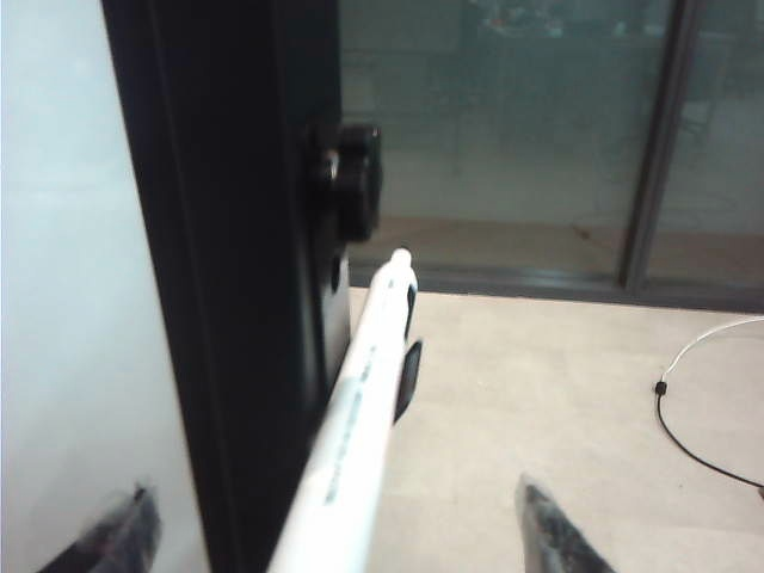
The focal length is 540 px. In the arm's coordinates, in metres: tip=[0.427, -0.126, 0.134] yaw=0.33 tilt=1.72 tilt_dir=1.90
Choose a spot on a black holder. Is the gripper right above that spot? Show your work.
Black holder: at (406, 374)
Going straight down, the gripper lands at: (338, 496)
Gap right in the image ~ 0.013 m
Gap up in the image ~ 0.040 m
Image right, in the arm's axes = (cos(yaw), sin(yaw)) = (cos(0.33), sin(0.33)) = (0.946, 0.324)
Image up, in the arm's axes = (-sin(yaw), cos(yaw)) = (-0.324, 0.946)
Move = gap right * image right + gap up * image up = 0.013 * (0.946, 0.324) + 0.040 * (-0.324, 0.946) = (-0.001, 0.042) m
New position = tip + move = (0.427, -0.126) + (-0.001, 0.042) = (0.426, -0.084) m
Distance to move = sqrt((-0.001)**2 + 0.042**2) = 0.042 m
Lined up (within 0.02 m)? 0.042 >= 0.02, so no
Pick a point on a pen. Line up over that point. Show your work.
Pen: at (359, 407)
Going straight down, the gripper lands at: (338, 496)
Gap right in the image ~ 0.003 m
Gap up in the image ~ 0.021 m
Image right, in the arm's axes = (cos(yaw), sin(yaw)) = (cos(0.33), sin(0.33)) = (0.946, 0.324)
Image up, in the arm's axes = (-sin(yaw), cos(yaw)) = (-0.324, 0.946)
Move = gap right * image right + gap up * image up = 0.003 * (0.946, 0.324) + 0.021 * (-0.324, 0.946) = (-0.004, 0.021) m
New position = tip + move = (0.427, -0.126) + (-0.004, 0.021) = (0.423, -0.105) m
Distance to move = sqrt((-0.004)**2 + 0.021**2) = 0.021 m
Lined up already (within 0.02 m)? 0.021 >= 0.02, so no
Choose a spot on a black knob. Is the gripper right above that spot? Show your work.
Black knob: at (355, 179)
Going straight down, the gripper lands at: (338, 496)
Gap right in the image ~ 0.001 m
Gap up in the image ~ 0.025 m
Image right, in the arm's axes = (cos(yaw), sin(yaw)) = (cos(0.33), sin(0.33)) = (0.946, 0.324)
Image up, in the arm's axes = (-sin(yaw), cos(yaw)) = (-0.324, 0.946)
Move = gap right * image right + gap up * image up = 0.001 * (0.946, 0.324) + 0.025 * (-0.324, 0.946) = (-0.007, 0.024) m
New position = tip + move = (0.427, -0.126) + (-0.007, 0.024) = (0.420, -0.102) m
Distance to move = sqrt((-0.007)**2 + 0.024**2) = 0.025 m
Lined up (within 0.02 m)? 0.025 >= 0.02, so no
